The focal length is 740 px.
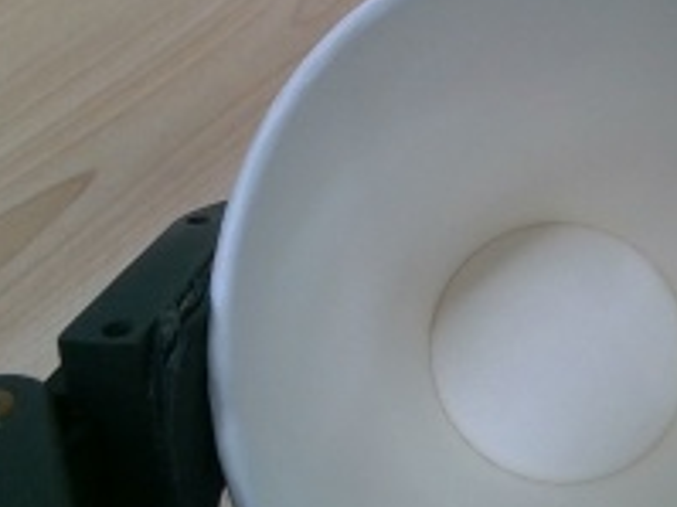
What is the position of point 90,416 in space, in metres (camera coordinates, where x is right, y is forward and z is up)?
(-0.022, 0.072, -0.015)

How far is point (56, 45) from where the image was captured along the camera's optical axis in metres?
0.20

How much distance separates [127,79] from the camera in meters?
0.20

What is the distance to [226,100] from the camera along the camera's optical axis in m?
0.19

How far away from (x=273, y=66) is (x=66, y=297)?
75 millimetres

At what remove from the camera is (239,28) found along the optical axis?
0.20 m

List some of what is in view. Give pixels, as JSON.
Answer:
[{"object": "white paper cup", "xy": [586, 335]}]

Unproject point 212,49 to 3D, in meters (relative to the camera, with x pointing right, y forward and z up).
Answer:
(-0.032, 0.197, 0.053)

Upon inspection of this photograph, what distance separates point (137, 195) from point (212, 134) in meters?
0.02

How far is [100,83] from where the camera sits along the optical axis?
19.8 centimetres

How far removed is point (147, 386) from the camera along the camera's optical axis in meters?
0.07

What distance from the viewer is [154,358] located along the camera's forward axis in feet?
0.23

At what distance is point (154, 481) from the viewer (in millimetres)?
73
